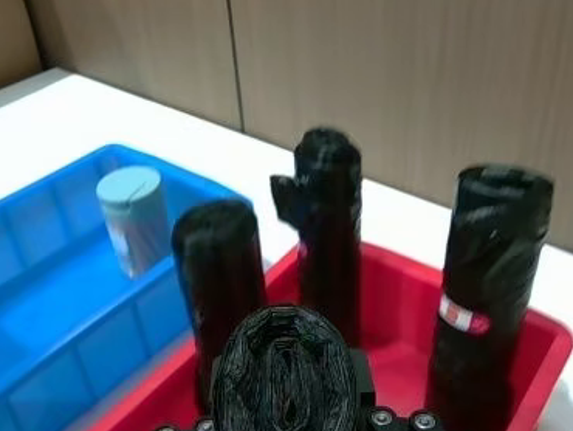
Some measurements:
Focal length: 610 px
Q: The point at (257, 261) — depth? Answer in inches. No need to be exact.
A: 12
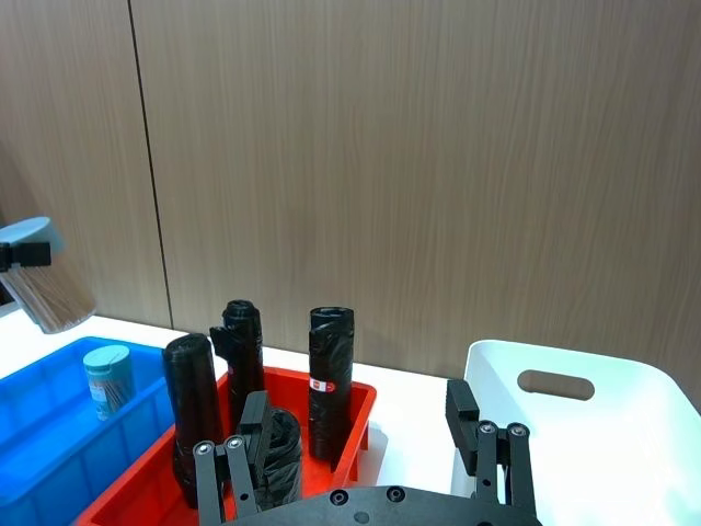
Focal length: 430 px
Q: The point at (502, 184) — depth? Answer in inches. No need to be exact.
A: 21
